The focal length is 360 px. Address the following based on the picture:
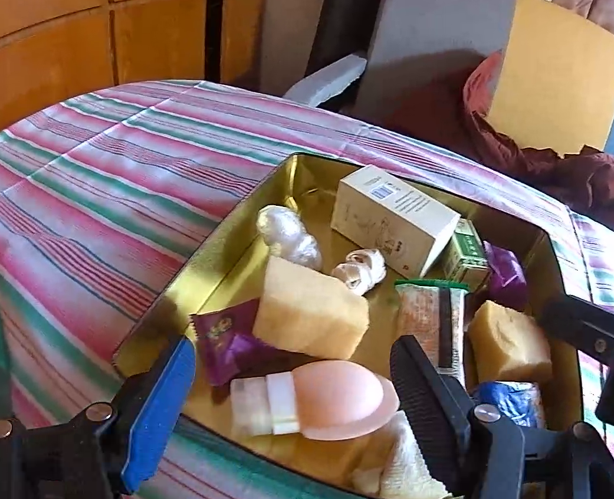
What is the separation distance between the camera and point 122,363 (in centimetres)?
17.2

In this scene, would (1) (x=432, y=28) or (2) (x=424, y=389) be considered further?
(1) (x=432, y=28)

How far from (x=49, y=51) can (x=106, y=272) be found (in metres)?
0.588

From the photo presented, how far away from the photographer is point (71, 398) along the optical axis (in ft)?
0.620

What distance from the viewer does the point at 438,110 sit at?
0.752 m

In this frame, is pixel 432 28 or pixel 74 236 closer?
pixel 74 236

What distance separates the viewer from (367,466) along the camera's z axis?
0.162m

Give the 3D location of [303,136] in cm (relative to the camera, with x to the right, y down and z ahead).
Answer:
(-0.4, -15.6, 48.5)

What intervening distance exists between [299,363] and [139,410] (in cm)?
14.9

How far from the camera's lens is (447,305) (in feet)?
0.805

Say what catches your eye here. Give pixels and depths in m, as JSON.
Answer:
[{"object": "green box", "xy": [468, 251], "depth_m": 0.287}, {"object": "gold tin", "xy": [235, 237], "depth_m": 0.286}, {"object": "pink bottle", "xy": [330, 400], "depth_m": 0.176}, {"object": "striped tablecloth", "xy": [75, 183], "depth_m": 0.355}, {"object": "white carton", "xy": [394, 219], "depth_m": 0.277}, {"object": "yellow sponge", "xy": [311, 314], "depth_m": 0.191}]

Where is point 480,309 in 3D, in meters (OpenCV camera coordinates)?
(0.127, 0.044, 0.241)

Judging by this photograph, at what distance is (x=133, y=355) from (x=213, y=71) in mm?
1113

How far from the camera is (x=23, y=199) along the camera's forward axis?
0.325m

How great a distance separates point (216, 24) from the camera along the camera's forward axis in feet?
3.122

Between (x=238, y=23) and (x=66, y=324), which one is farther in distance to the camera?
(x=238, y=23)

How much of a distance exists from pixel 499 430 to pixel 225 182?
0.363 metres

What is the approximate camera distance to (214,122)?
1.630ft
